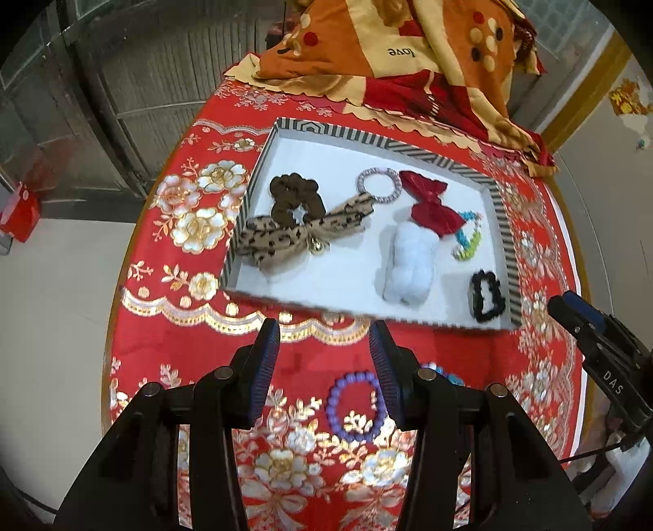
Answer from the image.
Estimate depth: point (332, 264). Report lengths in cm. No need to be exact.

approx. 26 cm

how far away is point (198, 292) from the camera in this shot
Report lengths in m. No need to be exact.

approx. 0.23 m

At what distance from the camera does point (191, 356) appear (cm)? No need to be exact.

approx. 21 cm

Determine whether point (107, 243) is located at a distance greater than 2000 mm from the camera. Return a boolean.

false

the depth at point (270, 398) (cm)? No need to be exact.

approx. 20 cm

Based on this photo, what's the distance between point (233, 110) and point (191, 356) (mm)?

approx. 358 mm

